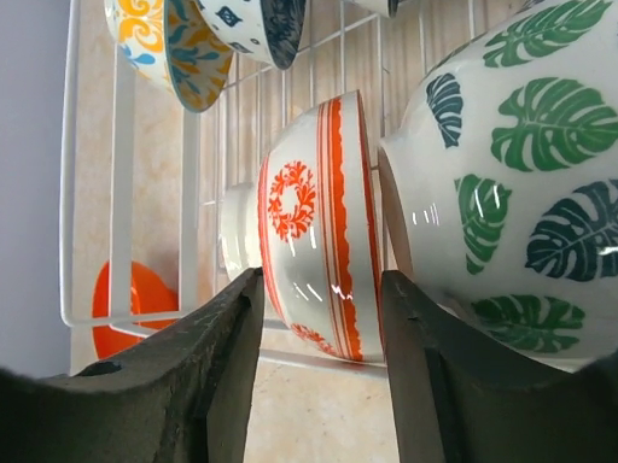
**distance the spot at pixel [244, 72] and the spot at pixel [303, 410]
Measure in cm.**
About 28.2 centimetres

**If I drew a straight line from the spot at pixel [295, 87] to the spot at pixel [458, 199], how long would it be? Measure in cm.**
About 27.8 centimetres

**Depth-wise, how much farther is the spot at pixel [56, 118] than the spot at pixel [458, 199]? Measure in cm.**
About 65.3 centimetres

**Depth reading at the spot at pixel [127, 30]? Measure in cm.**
About 27.2 centimetres

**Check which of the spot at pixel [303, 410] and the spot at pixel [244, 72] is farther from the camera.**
The spot at pixel [244, 72]

